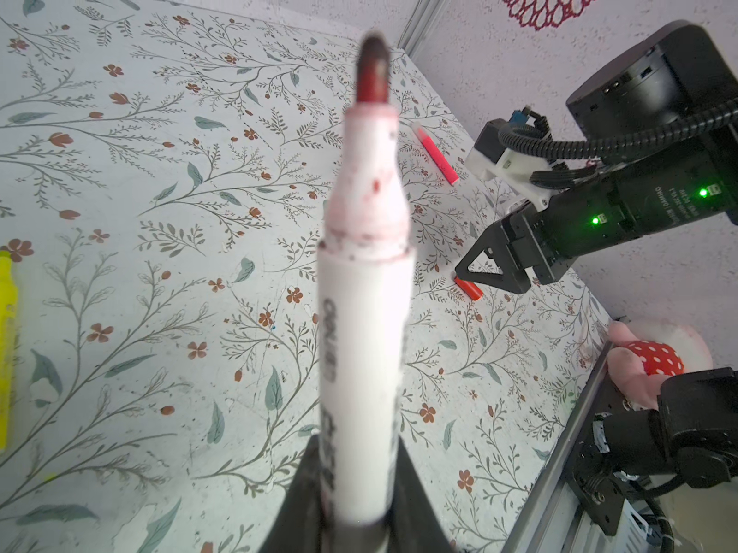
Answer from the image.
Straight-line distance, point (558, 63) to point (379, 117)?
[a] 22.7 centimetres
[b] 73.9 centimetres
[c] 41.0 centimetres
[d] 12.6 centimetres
[b] 73.9 centimetres
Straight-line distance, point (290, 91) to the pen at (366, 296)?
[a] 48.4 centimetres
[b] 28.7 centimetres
[a] 48.4 centimetres
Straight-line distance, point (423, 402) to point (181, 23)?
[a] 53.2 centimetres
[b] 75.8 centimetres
[a] 53.2 centimetres
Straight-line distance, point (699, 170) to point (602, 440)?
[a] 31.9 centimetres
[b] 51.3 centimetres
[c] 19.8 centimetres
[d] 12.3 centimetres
[a] 31.9 centimetres
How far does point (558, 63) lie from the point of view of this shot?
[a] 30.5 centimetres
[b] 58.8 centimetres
[b] 58.8 centimetres
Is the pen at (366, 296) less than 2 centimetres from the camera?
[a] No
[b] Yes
[a] No
